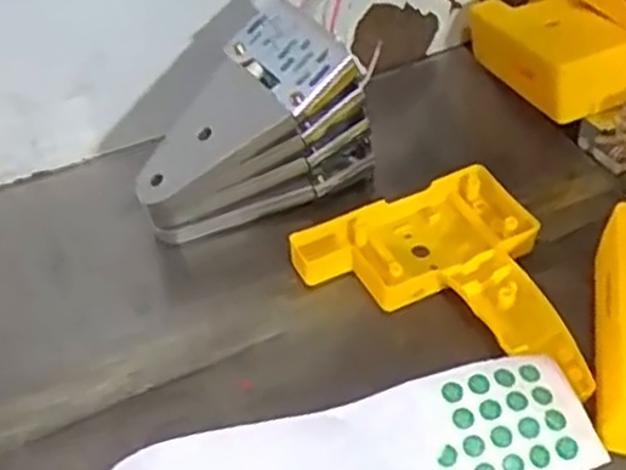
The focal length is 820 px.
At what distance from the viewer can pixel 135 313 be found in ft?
1.514

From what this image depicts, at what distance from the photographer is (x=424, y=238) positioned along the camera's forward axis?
1.529 ft

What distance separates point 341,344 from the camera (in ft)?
1.375

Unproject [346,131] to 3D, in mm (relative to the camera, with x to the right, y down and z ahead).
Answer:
(19, -59, 470)

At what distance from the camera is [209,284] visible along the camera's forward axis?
1.563 ft

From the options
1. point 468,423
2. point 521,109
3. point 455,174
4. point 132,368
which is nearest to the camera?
point 468,423

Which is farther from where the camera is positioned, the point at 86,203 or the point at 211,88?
the point at 86,203

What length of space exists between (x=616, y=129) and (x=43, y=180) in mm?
360

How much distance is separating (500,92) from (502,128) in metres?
0.032

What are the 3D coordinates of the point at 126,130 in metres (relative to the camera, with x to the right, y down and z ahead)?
(-0.119, -0.067, 0.524)

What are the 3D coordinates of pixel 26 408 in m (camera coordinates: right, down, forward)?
(-0.141, 0.085, 0.402)

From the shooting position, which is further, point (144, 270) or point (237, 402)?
point (144, 270)

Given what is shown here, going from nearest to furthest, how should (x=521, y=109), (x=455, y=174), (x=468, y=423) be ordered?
1. (x=468, y=423)
2. (x=455, y=174)
3. (x=521, y=109)

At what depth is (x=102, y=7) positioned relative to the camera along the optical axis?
59.3 cm

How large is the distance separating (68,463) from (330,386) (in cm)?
12.6

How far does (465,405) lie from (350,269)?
4.34 inches

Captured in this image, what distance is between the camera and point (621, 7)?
51.4 centimetres

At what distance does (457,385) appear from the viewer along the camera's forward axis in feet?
1.231

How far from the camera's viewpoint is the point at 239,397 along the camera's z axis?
1.305 ft

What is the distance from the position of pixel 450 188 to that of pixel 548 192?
0.072m

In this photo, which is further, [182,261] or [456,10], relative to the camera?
[456,10]

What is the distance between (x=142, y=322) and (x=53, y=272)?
67 mm

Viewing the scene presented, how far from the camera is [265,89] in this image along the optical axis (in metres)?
0.446
